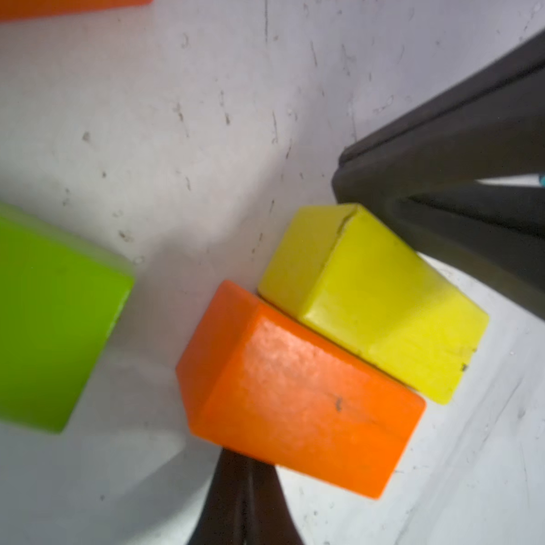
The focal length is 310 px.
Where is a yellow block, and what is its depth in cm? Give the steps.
Location: (347, 279)
Endpoints: (347, 349), (408, 246)
Apparent span = √((408 - 347)² + (349 - 246)²) = 120 px
Physical span ≈ 2.9 cm
Distance = focal length · physical span / apparent span = 310 · 2.9 / 120 = 7.5 cm
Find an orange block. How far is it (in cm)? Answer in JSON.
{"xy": [280, 396], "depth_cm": 7.0}
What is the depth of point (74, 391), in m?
0.05
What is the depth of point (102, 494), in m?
0.09
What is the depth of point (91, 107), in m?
0.08
